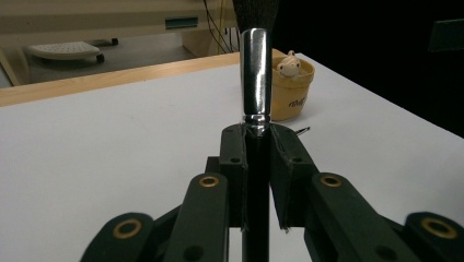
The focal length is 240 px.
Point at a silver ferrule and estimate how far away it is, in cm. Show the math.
Position in the image: (255, 40)
Opposite edges: (255, 28), (255, 134)
Size in pixels = 134 - 28 = 106 px
Real size ≈ 3.9 cm
Distance from the camera = focal length · real size / size in pixels = 240 · 3.9 / 106 = 8.8 cm
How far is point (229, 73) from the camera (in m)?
0.480
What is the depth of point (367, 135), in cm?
36.8
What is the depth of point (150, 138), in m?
0.313
